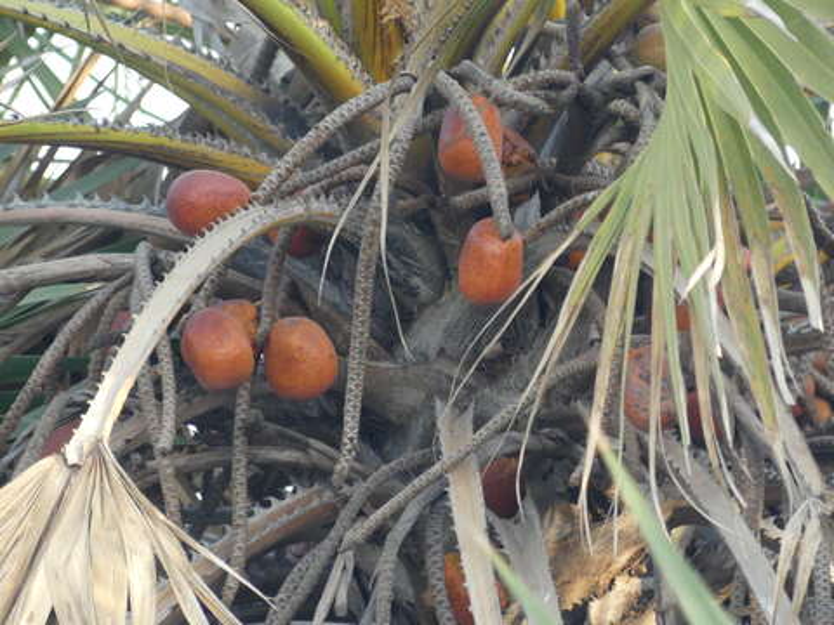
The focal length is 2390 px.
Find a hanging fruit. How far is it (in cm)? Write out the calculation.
Pixel: (490, 264)
Endpoints: (483, 302), (490, 217)
Size in the image = √((490 - 483)² + (302 - 217)²) = 85 px
Actual size ≈ 7.3 cm
Distance = focal length × actual size / size in the image = 2390 × 7.3 / 85 = 205.3 cm
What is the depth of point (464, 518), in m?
1.94
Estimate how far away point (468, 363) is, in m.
2.17
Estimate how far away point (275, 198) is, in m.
1.99
